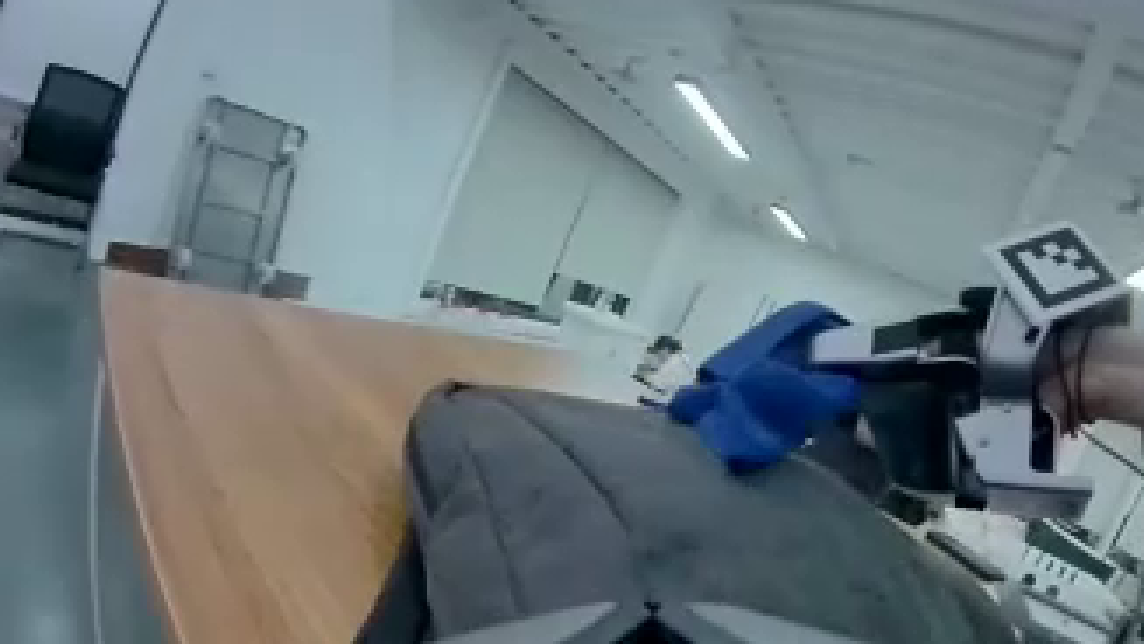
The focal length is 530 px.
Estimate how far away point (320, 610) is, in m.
0.239
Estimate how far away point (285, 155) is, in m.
2.820
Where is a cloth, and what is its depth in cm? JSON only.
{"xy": [757, 400], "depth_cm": 33.2}
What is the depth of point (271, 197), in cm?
281.8
